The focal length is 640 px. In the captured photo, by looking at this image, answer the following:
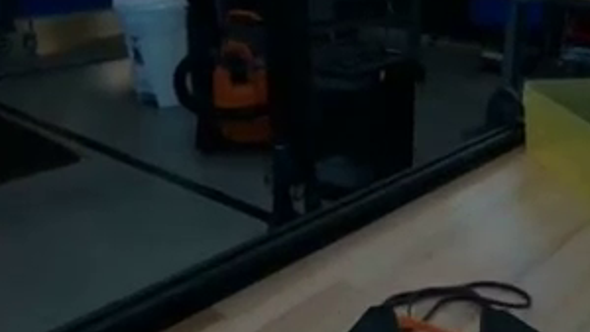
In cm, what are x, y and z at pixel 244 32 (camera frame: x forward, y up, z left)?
(290.8, 57.5, 20.5)

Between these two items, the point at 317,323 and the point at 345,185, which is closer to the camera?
the point at 317,323

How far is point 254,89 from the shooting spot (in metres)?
2.951

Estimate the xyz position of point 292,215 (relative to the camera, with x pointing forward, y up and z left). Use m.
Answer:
(2.264, -0.175, 0.005)

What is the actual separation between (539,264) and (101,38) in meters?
4.680

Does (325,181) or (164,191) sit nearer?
(325,181)

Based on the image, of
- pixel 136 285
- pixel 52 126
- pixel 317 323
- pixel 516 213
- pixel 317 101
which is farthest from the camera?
pixel 52 126

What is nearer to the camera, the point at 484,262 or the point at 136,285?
the point at 484,262

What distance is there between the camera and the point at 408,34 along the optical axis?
11.061 feet

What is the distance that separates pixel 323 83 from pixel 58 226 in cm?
110.6

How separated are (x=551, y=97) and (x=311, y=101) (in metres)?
1.551

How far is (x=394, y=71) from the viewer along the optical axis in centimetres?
245.2

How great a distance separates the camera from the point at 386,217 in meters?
0.495

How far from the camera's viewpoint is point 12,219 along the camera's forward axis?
2.542 meters

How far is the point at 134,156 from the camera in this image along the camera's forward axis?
3.151 meters

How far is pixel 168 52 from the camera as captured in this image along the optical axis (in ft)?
12.221

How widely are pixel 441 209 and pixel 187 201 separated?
217.6 centimetres

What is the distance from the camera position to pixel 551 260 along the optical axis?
416 millimetres

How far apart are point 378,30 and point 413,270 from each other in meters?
3.108

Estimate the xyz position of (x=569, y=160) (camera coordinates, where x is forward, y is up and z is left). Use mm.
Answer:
(535, 6, -240)

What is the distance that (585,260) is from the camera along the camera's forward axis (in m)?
0.413

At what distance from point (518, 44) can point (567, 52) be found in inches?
12.74

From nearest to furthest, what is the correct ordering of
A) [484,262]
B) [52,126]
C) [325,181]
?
[484,262] → [325,181] → [52,126]
